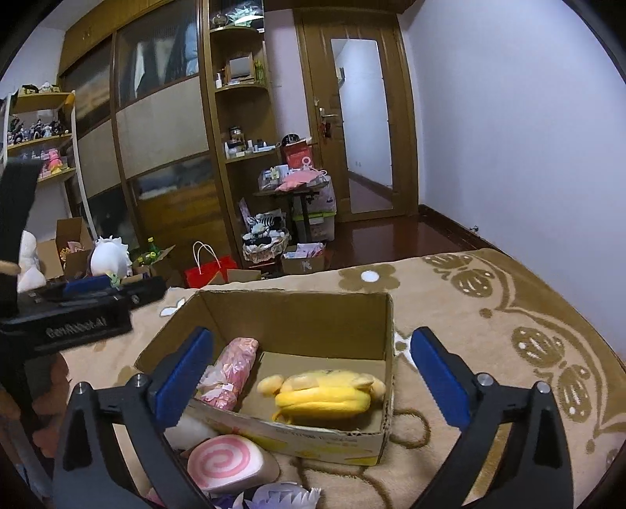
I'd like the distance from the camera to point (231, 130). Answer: The image puts point (231, 130) at a depth of 1.32 m.
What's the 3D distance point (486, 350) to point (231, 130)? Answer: The straight-line distance between point (486, 350) and point (231, 130) is 1.62 m.
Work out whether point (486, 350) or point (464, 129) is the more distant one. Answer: Out of point (486, 350) and point (464, 129), the one further from the camera is point (464, 129).
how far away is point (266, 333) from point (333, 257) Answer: As the crow flies, point (333, 257) to point (266, 333) is 1.32 m.
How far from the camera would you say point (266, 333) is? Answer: The camera's distance to point (266, 333) comes out to 0.30 m.
